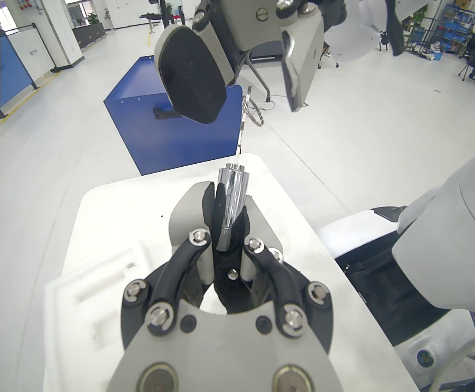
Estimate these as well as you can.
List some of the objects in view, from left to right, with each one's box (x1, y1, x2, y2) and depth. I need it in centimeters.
- white foam tray: [45, 243, 153, 392]; 27.0 cm
- green potted plant: [87, 13, 99, 25]; 442.0 cm
- blue partition panel: [104, 56, 242, 175]; 61.0 cm

